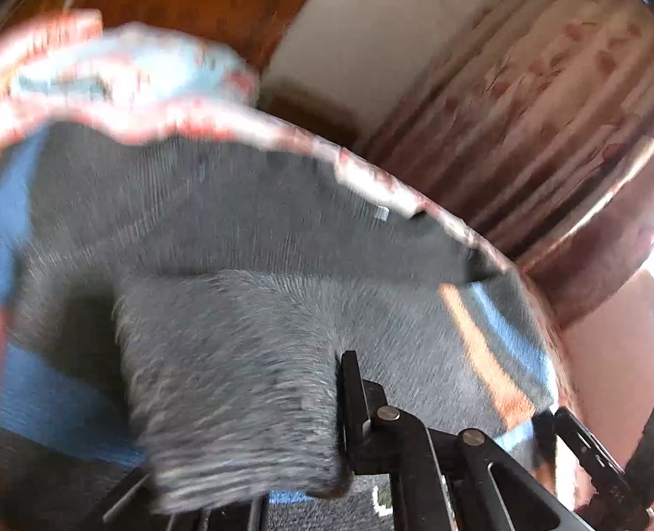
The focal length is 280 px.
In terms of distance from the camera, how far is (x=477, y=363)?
0.176 metres

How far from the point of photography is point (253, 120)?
0.838 ft

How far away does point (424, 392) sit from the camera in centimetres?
13.9

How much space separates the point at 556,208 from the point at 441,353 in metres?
0.541

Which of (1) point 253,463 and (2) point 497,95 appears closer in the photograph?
(1) point 253,463

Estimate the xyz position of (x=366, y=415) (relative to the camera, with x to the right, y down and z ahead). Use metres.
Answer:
(0.012, 0.045, 0.075)

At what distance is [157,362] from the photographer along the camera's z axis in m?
0.075

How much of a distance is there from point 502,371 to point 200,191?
0.833 feet

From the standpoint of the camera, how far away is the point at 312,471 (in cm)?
6.0

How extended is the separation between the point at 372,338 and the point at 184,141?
0.183m

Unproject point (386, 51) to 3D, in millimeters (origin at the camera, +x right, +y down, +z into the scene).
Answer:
(312, -1177, 1164)

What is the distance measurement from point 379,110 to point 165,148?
62.10 inches

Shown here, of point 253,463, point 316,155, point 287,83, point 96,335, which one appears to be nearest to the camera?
point 253,463

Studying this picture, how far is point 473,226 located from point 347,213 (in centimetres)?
63.2

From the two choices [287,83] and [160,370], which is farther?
[287,83]

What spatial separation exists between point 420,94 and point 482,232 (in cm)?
93.1

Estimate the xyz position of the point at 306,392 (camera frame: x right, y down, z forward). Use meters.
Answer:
(-0.007, 0.041, 0.083)

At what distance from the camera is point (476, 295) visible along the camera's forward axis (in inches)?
9.63

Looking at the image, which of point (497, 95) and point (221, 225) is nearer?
point (221, 225)

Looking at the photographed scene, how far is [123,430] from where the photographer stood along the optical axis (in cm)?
6.5

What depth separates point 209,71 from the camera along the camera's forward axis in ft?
2.444

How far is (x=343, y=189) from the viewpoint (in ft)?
0.740

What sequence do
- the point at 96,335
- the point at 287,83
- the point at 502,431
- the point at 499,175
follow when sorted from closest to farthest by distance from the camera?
1. the point at 96,335
2. the point at 502,431
3. the point at 499,175
4. the point at 287,83
